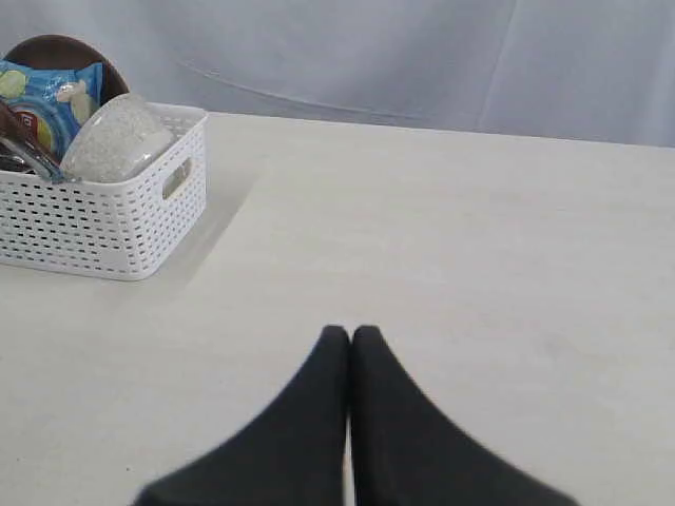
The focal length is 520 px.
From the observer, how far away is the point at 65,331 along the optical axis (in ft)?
1.187

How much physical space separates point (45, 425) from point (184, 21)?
82.4cm

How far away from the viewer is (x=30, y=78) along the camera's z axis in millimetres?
436

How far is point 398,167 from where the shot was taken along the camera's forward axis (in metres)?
0.577

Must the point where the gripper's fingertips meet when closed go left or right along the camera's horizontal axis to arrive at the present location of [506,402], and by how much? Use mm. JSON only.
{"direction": "right", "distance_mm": 103}

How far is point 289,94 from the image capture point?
99.3cm

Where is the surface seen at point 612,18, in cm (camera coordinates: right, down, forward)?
(40.9, -31.8, 77.9)

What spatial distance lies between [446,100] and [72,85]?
64.7 cm

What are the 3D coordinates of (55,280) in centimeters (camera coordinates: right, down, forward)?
(-21.7, 3.7, 40.5)

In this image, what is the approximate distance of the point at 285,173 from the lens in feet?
1.831

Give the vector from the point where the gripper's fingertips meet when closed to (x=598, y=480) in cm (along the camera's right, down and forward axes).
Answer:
(13.9, 9.9, 16.1)

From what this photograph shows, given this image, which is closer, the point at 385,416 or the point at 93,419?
the point at 385,416

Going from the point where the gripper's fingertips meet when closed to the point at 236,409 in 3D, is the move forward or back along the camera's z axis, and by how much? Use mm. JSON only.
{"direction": "forward", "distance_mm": 193}

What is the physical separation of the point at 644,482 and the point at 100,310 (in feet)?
1.180

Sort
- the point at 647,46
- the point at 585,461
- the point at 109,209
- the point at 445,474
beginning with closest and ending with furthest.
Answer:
the point at 445,474
the point at 585,461
the point at 109,209
the point at 647,46

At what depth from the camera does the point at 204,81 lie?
1.013m

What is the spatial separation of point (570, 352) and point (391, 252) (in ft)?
0.515

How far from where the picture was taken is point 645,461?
0.291 m

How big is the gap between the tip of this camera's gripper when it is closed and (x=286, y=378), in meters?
0.223

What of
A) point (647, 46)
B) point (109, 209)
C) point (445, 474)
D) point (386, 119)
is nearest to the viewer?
point (445, 474)

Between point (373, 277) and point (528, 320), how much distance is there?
12.0cm

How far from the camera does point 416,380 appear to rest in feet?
1.095

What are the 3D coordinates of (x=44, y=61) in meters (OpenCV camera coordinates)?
(-0.257, -0.151, 0.463)

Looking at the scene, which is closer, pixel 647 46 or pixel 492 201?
pixel 492 201

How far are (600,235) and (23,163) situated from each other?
0.482 meters

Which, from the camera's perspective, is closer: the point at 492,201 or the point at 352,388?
the point at 352,388

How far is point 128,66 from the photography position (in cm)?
101.7
